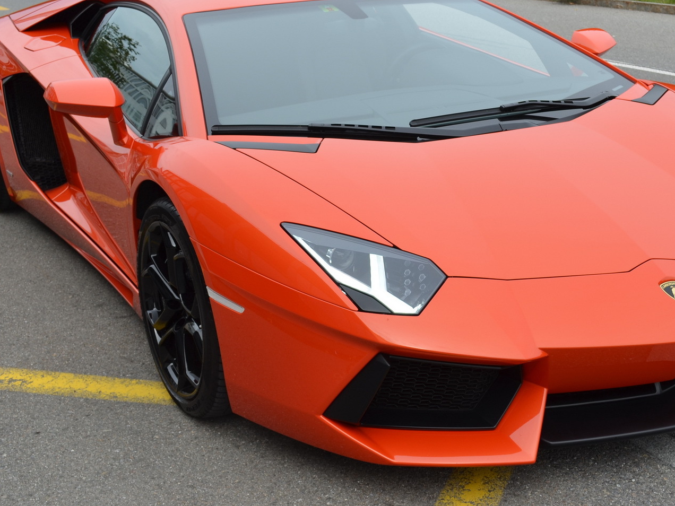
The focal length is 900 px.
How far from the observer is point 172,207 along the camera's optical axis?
2.75 meters

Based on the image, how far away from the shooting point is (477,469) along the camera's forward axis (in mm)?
2470

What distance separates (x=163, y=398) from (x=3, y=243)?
1.96m

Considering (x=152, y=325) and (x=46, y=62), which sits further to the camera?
(x=46, y=62)

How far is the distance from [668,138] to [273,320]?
57.8 inches

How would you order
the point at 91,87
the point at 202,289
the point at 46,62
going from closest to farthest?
the point at 202,289
the point at 91,87
the point at 46,62

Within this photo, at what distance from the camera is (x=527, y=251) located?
91.5 inches

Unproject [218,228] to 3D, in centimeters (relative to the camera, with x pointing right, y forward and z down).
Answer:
(-32, 250, -7)

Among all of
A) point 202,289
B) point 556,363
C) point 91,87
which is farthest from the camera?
point 91,87

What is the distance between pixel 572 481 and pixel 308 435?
70cm

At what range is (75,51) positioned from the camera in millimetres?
4076

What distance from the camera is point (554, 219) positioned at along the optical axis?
2423 mm

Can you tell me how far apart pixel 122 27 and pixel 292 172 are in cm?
154

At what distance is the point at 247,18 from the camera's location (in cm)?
325

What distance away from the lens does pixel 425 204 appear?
2.43 metres

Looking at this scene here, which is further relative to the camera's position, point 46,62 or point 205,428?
point 46,62

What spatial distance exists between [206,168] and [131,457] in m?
0.87

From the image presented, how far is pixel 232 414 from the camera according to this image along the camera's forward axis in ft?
9.19

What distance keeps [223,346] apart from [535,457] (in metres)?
0.92

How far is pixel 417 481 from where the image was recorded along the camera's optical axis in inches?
95.4

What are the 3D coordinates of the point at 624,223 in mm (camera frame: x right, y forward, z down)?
(788, 2433, -81)

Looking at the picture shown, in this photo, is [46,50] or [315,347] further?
[46,50]

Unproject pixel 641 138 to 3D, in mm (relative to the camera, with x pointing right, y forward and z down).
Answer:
(986, 2868, -372)
